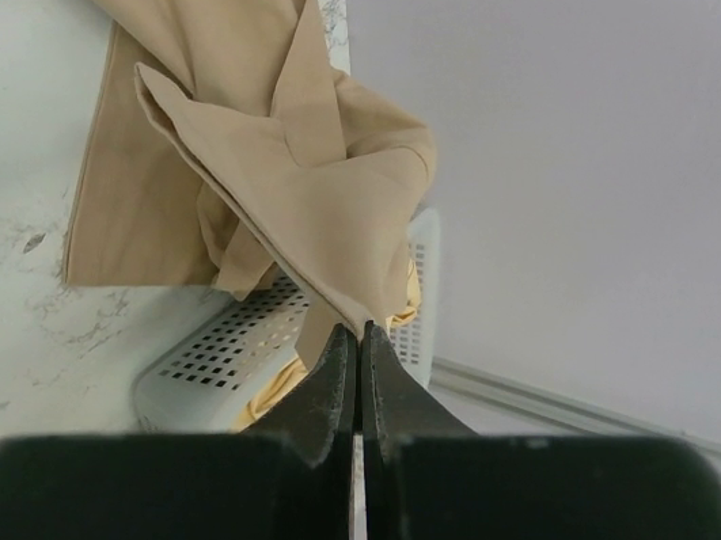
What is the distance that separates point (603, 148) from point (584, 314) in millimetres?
171

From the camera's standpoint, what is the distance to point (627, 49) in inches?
15.68

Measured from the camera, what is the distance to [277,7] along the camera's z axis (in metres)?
0.318

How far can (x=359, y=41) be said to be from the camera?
504 millimetres

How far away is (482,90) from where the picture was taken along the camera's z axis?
1.541ft

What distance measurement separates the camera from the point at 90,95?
294 mm

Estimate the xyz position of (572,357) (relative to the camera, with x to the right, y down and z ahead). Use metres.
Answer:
(0.225, 0.093, 0.561)

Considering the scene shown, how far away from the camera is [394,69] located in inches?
19.77

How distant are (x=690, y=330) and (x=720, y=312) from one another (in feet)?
0.102

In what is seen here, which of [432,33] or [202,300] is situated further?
[432,33]

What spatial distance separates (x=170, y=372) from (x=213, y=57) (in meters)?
0.203

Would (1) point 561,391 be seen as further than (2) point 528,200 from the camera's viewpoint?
Yes

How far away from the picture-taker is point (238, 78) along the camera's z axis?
310mm

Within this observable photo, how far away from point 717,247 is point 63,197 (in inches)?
19.12

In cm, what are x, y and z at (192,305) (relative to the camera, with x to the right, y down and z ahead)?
(-12.8, 2.7, 40.4)

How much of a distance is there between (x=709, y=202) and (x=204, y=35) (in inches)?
15.72

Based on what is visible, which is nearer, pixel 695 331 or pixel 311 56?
pixel 311 56

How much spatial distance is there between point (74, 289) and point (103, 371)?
6.3cm

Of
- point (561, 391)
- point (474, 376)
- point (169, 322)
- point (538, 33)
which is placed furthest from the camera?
point (474, 376)

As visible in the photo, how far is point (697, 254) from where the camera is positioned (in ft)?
1.464

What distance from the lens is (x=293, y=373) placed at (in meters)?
0.413

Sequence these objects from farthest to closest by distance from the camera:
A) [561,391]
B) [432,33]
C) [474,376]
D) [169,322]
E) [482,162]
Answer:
[474,376]
[561,391]
[482,162]
[432,33]
[169,322]

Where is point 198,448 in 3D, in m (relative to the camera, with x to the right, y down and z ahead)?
(-0.010, 0.011, 0.034)
